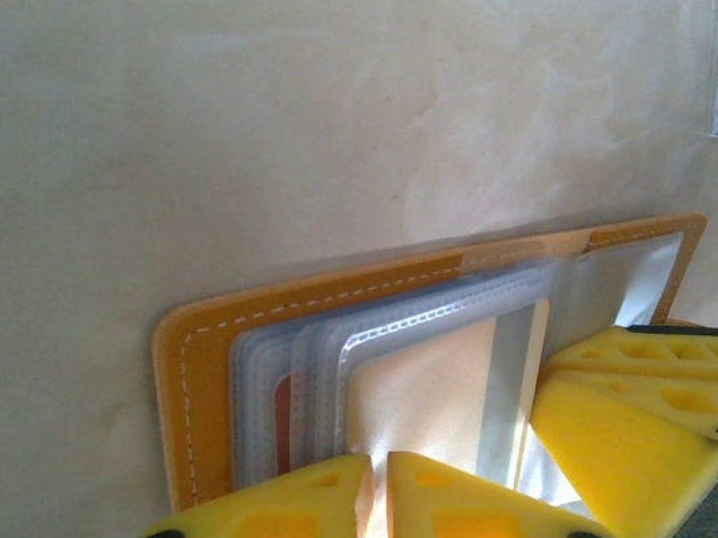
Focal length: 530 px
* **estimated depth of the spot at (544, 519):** 0.07 m.
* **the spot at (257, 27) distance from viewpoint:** 0.07 m.
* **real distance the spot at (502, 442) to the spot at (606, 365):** 0.03 m.
